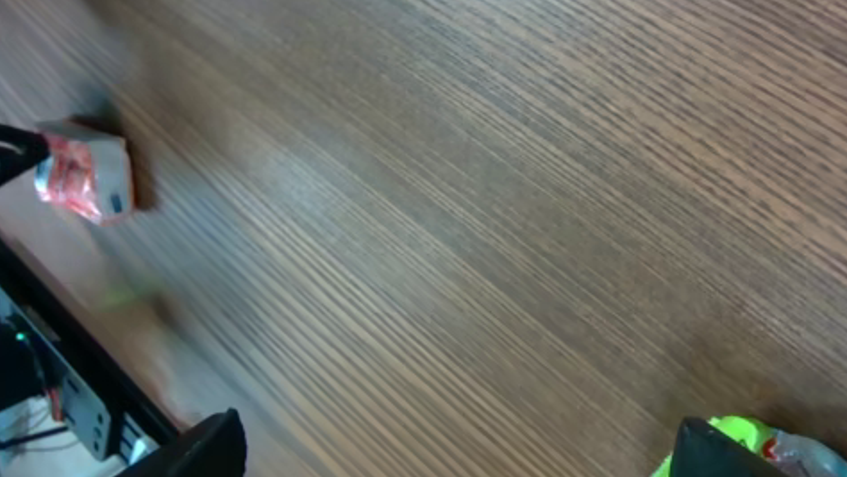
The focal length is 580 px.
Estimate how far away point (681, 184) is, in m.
0.195
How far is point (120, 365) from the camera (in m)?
0.438
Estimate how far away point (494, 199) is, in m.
0.233
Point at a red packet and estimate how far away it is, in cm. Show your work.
Location: (84, 179)
Opposite edges: (37, 164), (132, 179)
Size in pixels = √((132 − 37)² + (179 − 164)²) = 96 px
Physical size ≈ 5.9 cm
Depth = focal length × physical size / size in pixels = 580 × 5.9 / 96 = 35.6 cm
